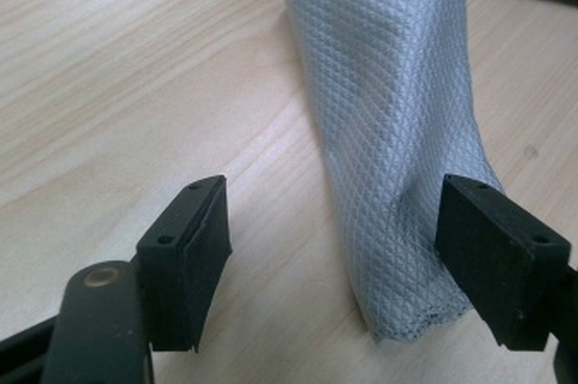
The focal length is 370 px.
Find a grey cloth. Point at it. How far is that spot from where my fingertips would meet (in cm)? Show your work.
Where the fingertips would meet: at (328, 203), depth ~ 11.4 cm
Grey cloth: at (378, 23), depth ~ 11.7 cm
Forward = object depth - fingertip depth = 11.7 - 11.4 = 0.3 cm
Right of the fingertips ~ 1.6 cm
Down from the fingertips ~ -5.6 cm
Distance = sqrt(forward**2 + right**2 + down**2) = sqrt(0.3**2 + 1.6**2 + (-5.6)**2) = 5.8 cm
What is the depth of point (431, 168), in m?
0.107
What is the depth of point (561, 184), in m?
0.148
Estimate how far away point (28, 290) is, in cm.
10.9
